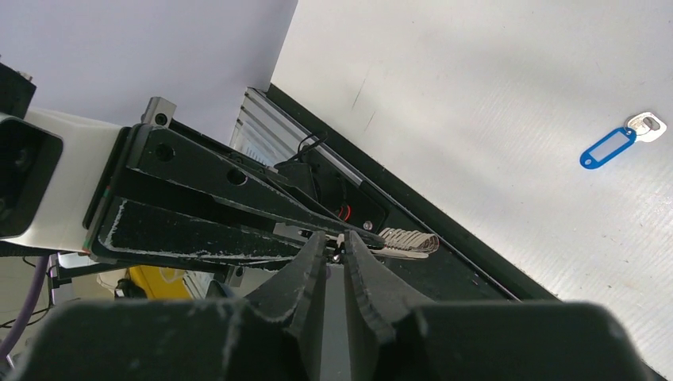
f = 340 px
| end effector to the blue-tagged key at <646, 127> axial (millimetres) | 159 |
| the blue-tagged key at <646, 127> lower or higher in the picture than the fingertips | higher |
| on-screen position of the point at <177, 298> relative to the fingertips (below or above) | below |
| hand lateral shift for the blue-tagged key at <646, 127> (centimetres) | 27.9 to the right |
